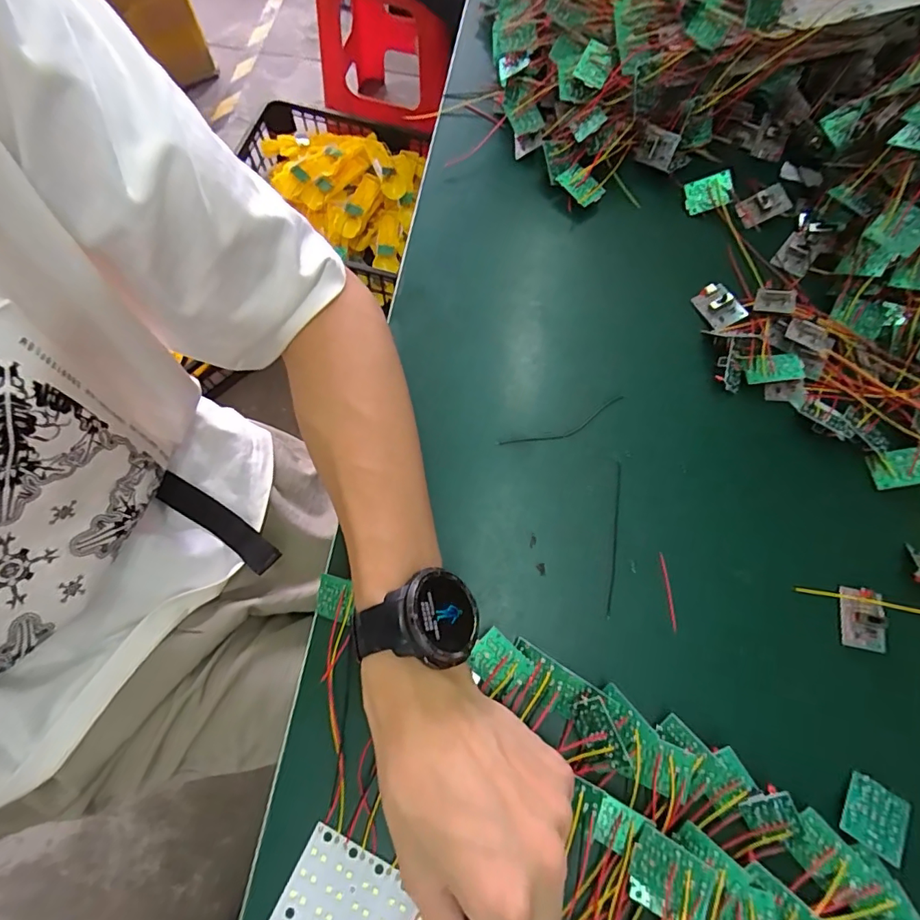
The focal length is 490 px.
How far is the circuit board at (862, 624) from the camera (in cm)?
30.5
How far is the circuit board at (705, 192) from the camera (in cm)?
40.9
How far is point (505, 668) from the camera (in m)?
0.28
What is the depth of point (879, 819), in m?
0.26
